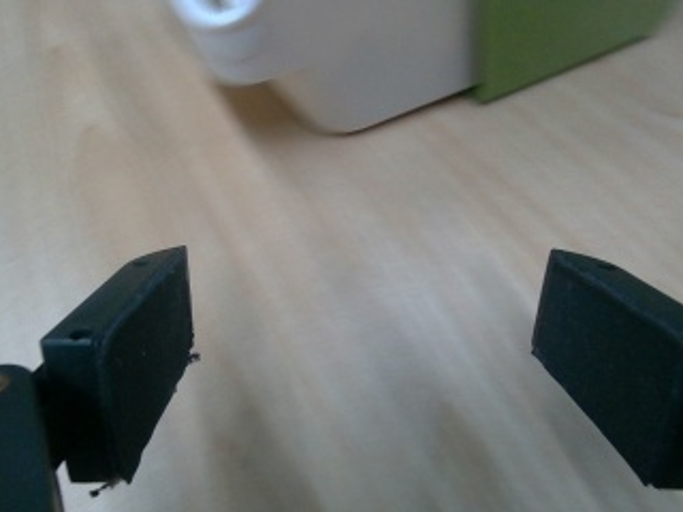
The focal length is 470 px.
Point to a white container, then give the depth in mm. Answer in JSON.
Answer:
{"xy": [368, 65], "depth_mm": 152}

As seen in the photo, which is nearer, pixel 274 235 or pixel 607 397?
pixel 607 397

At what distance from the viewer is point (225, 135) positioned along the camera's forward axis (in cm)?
17.5

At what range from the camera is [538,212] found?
16.6 centimetres

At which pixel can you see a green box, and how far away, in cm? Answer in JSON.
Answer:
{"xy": [558, 37], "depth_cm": 19.1}

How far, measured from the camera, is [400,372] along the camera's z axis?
0.129 metres

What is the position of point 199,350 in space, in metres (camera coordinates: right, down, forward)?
(-0.040, 0.026, 0.127)

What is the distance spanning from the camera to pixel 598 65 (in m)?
0.222

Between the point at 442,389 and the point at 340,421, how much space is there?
0.096ft

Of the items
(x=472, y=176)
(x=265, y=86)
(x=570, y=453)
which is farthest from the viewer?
(x=265, y=86)

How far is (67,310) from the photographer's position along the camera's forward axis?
130 millimetres

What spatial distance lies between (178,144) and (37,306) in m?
0.075

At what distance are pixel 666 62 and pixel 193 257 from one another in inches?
9.35

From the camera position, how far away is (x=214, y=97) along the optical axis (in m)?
0.188

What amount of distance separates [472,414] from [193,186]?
4.51 inches

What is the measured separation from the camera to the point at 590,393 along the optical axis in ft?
0.275

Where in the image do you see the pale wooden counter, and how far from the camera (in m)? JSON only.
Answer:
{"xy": [368, 246], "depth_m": 0.152}

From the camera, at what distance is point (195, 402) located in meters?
0.119

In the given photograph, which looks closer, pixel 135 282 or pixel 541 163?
pixel 135 282

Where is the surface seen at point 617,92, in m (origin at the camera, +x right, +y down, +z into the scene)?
(0.122, -0.073, 0.211)
